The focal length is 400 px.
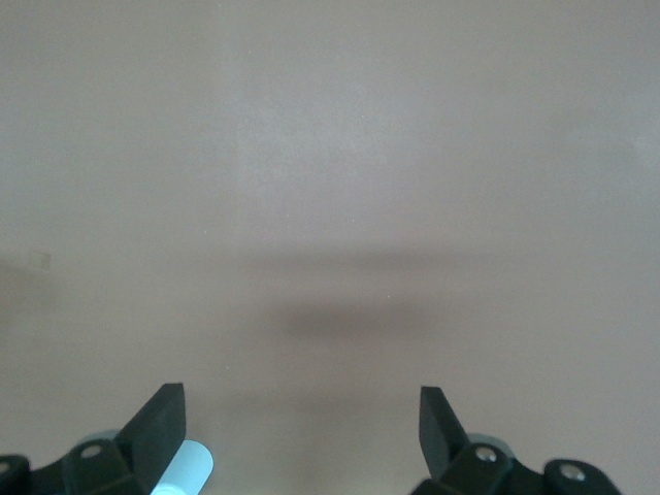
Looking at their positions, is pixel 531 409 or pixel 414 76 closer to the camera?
pixel 414 76

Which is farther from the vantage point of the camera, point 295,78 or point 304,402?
point 304,402

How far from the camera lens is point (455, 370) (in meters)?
0.59

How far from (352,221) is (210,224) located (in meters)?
0.20

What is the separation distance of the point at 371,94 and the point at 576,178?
0.30 meters

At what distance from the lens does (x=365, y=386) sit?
0.59 metres

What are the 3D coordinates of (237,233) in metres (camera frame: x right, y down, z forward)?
(-0.131, -0.022, 0.553)

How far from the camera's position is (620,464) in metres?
0.61

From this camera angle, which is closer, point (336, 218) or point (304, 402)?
point (336, 218)

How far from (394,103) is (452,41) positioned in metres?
0.11

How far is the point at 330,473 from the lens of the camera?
61.3 cm

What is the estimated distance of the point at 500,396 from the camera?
0.59 meters

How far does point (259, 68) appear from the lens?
519 millimetres

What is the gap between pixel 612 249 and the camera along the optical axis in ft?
1.84

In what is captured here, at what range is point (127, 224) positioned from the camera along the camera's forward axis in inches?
21.64

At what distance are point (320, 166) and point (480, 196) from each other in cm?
22.3

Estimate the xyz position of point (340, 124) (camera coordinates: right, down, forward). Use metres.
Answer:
(0.011, -0.166, 0.531)

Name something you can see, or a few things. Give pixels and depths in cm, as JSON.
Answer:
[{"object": "blue cup", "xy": [186, 469], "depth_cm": 55.4}]
